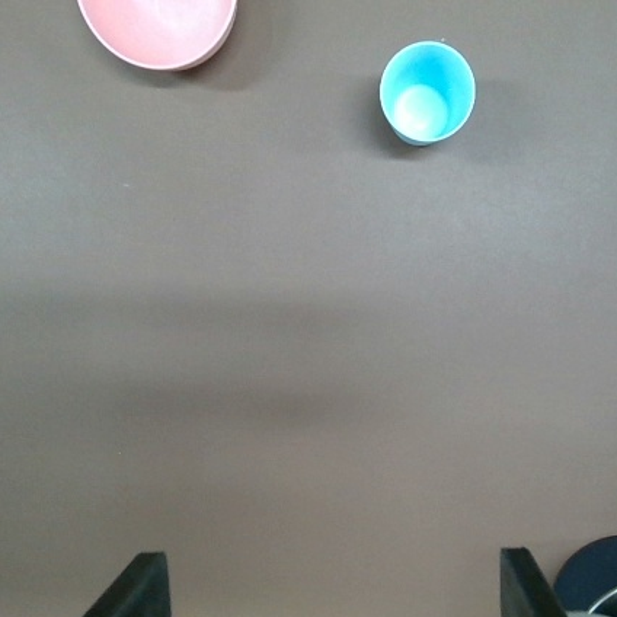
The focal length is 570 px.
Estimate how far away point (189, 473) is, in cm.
60.0
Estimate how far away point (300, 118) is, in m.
0.53
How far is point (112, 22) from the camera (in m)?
0.49
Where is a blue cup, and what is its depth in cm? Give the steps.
Pixel: (427, 80)
Edge pixels: (412, 44), (443, 138)
Size in pixels = sqrt((443 - 412)^2 + (138 - 44)^2) = 99 px
Actual size: about 8.2 cm
Depth = focal length * actual size / size in pixels = 570 * 8.2 / 99 = 47.2 cm
